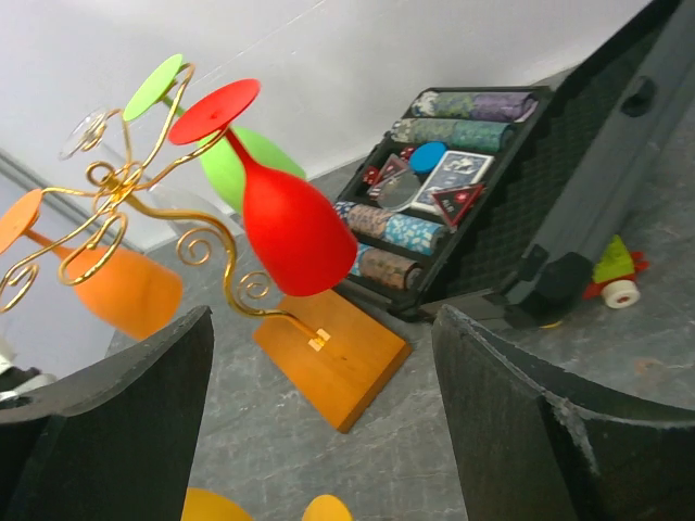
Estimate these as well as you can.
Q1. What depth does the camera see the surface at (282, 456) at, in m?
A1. It's roughly 0.534 m from the lens.

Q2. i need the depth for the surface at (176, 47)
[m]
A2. The camera is 0.692 m from the surface at (176, 47).

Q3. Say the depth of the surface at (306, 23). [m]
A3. Estimated at 0.658 m.

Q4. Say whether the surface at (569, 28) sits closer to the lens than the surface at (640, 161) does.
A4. no

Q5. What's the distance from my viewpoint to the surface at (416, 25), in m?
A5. It's roughly 0.652 m from the lens.

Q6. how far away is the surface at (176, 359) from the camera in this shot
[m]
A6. It's 0.109 m away.

